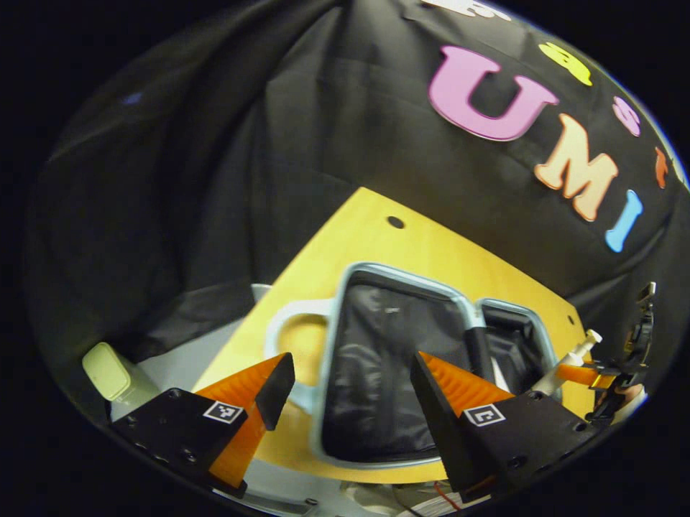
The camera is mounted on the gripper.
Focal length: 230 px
The surface at (238, 166) — depth?
23.7 inches

Give me the range from the camera to the surface at (511, 398).
2.3 inches

What's the distance to the surface at (396, 153) from the camera position?
22.7 inches

I'd like to know the distance between the surface at (392, 245) and the surface at (238, 166).
20.9 inches

What's the range from the camera to the surface at (310, 260)?
15.3 inches

Judging from the image, how far is the surface at (511, 398) from the surface at (202, 231)?
31.6 inches

